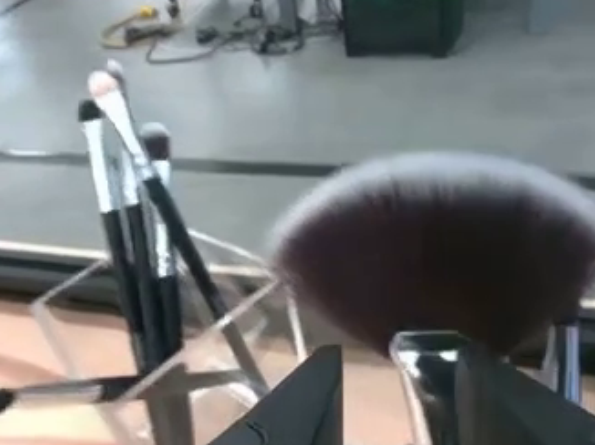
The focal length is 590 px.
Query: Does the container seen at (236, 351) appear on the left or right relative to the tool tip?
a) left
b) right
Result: a
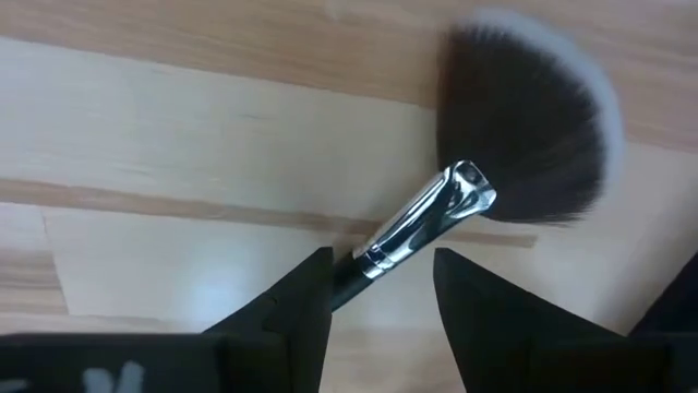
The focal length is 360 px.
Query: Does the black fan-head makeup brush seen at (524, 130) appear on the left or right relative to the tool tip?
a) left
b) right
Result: b
